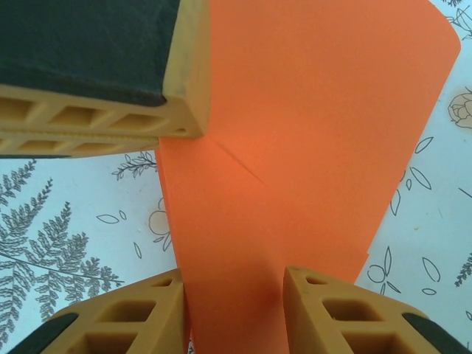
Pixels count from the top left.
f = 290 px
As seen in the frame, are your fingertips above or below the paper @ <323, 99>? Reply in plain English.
The fingertips appear below the paper @ <323, 99> in the frame.
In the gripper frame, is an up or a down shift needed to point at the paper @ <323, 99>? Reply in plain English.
In the gripper's own frame, pointing straight at the paper @ <323, 99> requires the gripper to move up.
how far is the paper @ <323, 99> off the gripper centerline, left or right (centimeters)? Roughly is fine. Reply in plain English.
With respect to the gripper tips, the lateral displacement of the paper @ <323, 99> is 3 cm to the right.
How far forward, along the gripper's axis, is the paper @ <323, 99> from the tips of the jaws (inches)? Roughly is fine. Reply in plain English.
The axial distance from the jaws to the paper @ <323, 99> is 2 in.
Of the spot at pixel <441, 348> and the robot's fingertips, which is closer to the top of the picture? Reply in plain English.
The robot's fingertips are closer to the top edge than the spot at pixel <441, 348>.
